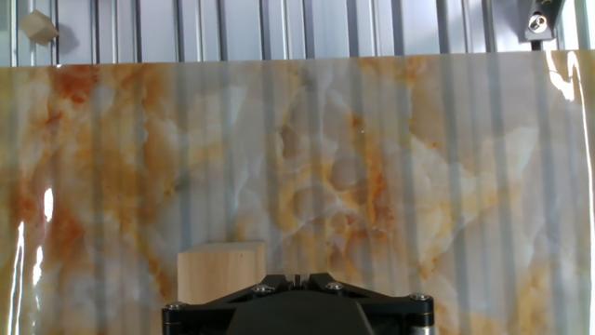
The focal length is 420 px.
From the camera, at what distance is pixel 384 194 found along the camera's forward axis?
1.232 ft

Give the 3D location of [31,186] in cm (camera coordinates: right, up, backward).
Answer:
(-25.1, -1.2, -39.1)

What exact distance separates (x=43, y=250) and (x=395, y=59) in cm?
36.7

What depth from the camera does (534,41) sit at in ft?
1.245

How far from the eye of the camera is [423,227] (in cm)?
37.2

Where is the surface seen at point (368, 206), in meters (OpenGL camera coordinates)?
(0.060, -0.029, -0.375)

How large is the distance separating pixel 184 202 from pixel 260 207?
0.070 m

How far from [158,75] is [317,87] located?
0.148 m

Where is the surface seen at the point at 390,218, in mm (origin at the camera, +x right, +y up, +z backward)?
(79, -40, -374)

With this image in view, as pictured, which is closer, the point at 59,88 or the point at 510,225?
the point at 510,225

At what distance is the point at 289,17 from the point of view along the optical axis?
0.390 metres

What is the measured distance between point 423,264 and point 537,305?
103 mm

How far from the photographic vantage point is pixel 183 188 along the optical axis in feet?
1.262

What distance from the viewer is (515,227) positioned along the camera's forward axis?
1.211 feet

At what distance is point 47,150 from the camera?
392 millimetres

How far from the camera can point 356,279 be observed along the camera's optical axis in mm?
372

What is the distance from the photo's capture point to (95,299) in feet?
1.254

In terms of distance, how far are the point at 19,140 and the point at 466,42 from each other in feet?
1.385

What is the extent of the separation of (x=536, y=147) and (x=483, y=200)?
0.066 m
